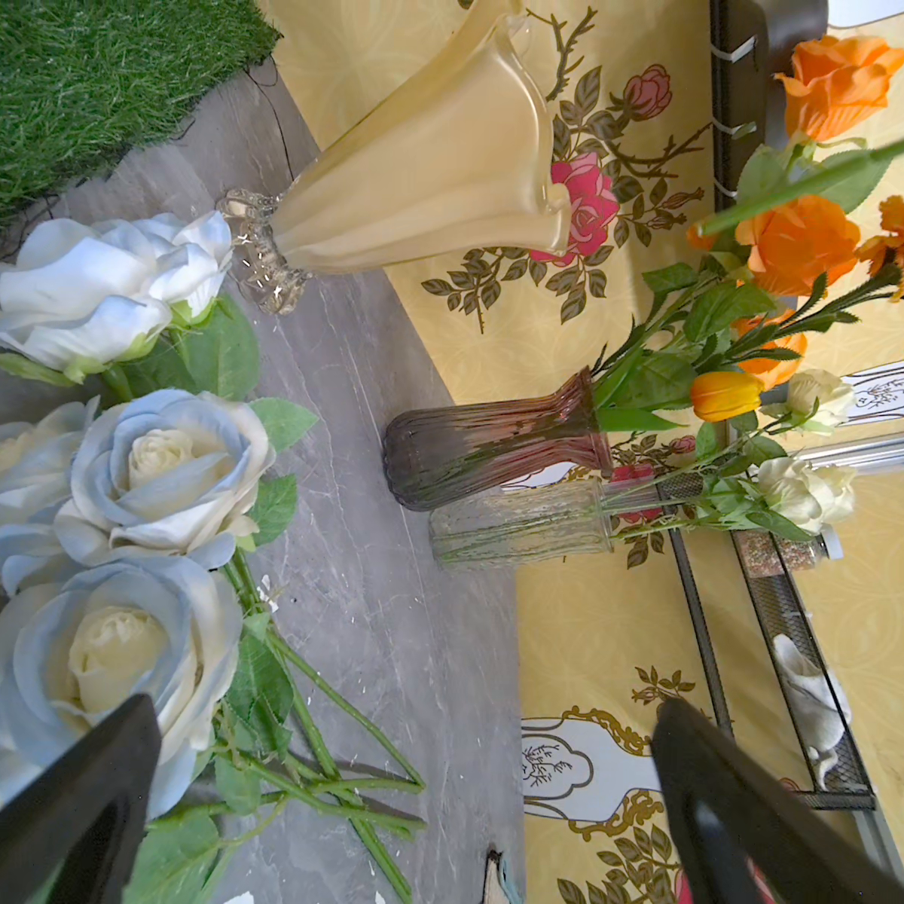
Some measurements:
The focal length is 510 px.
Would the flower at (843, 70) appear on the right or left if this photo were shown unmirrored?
right
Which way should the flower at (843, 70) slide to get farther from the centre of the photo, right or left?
right
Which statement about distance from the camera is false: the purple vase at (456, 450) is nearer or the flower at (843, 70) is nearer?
the purple vase is nearer
